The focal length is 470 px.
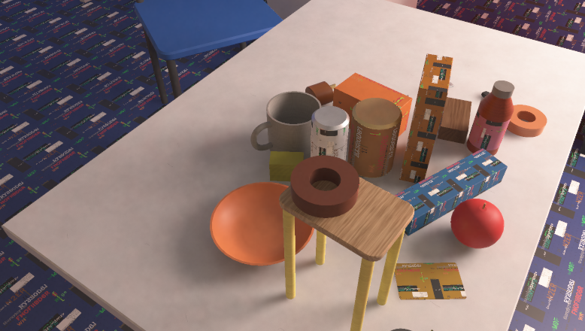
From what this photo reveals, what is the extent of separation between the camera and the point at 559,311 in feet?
4.384

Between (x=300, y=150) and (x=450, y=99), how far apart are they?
0.303 metres

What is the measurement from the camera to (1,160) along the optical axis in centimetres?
179.5

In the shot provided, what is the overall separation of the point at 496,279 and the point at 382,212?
0.260 meters

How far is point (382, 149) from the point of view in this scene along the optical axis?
707 millimetres

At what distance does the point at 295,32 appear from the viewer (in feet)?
3.560

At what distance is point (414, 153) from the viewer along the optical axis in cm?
70.4

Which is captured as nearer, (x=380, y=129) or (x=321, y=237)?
(x=321, y=237)

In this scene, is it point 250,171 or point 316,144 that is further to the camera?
point 250,171

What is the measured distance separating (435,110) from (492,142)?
0.600 feet

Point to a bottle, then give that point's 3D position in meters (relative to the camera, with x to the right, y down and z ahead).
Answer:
(492, 119), at (0.312, -0.072, 0.734)

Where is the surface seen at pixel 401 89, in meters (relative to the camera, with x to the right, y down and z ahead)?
(0.215, -0.149, 0.924)

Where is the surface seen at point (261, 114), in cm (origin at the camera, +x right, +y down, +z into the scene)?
(-5.8, -9.4, 87.3)

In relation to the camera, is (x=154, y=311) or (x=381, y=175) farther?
(x=381, y=175)

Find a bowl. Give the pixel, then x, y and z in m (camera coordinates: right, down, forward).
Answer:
[255, 225], at (-0.054, 0.087, 0.686)

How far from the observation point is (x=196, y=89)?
932 millimetres

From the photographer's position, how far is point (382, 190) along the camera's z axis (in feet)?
1.599

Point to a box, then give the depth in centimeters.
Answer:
[426,116], 65.4 centimeters

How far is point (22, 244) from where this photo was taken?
2.269 ft

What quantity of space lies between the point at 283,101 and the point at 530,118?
0.446 meters
